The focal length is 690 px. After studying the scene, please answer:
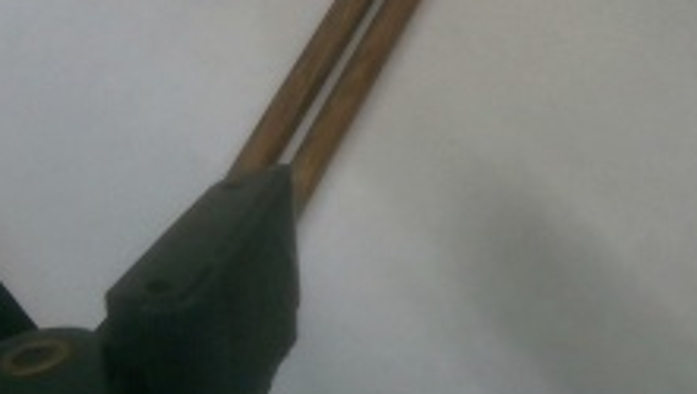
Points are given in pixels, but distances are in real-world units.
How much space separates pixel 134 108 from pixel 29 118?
0.074 feet

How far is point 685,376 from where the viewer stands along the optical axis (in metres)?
0.136

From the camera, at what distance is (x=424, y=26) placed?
147 mm

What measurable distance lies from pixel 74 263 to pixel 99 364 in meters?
0.094

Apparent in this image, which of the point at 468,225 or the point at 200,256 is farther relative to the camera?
the point at 468,225

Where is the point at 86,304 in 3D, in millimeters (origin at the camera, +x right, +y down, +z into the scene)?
(-54, 22, 155)

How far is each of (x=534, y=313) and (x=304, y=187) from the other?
0.055 meters

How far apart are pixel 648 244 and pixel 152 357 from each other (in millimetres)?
107

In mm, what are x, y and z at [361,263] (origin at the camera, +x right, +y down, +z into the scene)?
(3, 14, 147)

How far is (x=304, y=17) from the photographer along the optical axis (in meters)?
0.151

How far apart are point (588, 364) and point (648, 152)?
0.046 meters

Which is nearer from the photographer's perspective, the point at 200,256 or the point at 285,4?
the point at 200,256

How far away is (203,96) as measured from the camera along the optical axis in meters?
0.154

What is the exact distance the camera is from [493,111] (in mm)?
144

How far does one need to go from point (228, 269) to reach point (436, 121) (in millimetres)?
80

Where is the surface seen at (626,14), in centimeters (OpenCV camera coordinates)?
(6.1, -4.0, 14.1)

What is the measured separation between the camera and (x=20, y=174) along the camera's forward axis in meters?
0.159

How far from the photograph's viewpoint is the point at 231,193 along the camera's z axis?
0.092m

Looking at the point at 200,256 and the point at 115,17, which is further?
the point at 115,17

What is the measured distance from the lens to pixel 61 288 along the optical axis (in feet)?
0.511

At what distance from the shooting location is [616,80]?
14.1 centimetres
